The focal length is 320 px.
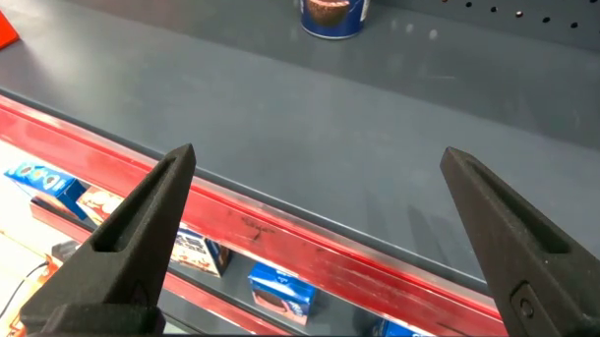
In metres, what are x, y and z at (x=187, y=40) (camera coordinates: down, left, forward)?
(-0.123, 0.108, 0.303)

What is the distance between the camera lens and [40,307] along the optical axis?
6.3 cm

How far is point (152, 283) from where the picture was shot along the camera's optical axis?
3.39 inches

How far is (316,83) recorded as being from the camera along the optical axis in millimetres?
267

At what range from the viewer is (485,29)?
0.310 meters

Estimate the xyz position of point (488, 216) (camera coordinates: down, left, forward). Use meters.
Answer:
(0.014, -0.055, 0.094)

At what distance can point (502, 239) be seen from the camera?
8.8 cm

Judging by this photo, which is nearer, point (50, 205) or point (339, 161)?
point (339, 161)

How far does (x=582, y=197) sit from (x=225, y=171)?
232 mm

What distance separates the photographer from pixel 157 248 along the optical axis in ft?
0.292

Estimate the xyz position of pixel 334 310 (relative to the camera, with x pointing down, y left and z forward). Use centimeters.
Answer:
(23.5, -5.7, 52.9)

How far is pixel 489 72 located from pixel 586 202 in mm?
128

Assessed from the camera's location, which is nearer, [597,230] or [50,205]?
[597,230]

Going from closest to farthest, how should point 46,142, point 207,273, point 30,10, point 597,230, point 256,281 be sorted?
point 597,230
point 46,142
point 30,10
point 256,281
point 207,273

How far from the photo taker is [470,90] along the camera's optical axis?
0.260 meters

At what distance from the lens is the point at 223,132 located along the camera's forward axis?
0.237 meters

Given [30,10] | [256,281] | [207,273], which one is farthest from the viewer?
[207,273]

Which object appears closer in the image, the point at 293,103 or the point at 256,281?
the point at 293,103

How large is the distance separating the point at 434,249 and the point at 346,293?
0.060 m

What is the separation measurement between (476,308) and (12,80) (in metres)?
0.385

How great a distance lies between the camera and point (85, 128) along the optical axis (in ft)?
0.796

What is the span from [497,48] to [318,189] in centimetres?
22.6

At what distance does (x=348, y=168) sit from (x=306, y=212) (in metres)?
0.044
